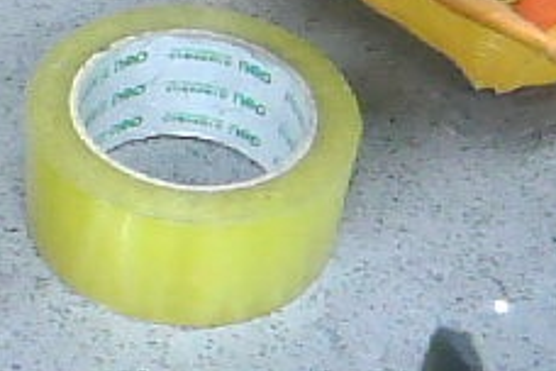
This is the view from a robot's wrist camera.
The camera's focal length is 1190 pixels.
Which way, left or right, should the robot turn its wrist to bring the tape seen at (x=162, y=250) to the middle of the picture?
left
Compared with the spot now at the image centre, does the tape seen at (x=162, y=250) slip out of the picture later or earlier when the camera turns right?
earlier
